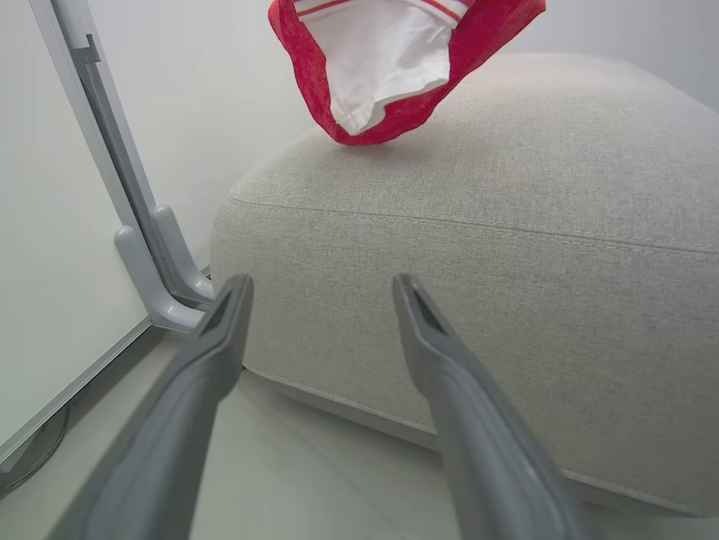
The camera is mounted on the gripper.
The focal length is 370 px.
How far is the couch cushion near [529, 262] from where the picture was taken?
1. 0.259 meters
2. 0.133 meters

1

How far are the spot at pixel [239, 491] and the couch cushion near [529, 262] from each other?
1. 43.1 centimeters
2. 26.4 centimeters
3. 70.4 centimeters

1

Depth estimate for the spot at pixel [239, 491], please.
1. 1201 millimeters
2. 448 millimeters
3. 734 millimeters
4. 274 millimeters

2

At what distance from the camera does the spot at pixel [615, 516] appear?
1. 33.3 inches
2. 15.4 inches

2

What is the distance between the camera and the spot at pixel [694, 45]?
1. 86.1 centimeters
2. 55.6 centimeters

1

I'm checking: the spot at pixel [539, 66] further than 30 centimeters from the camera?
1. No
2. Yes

2

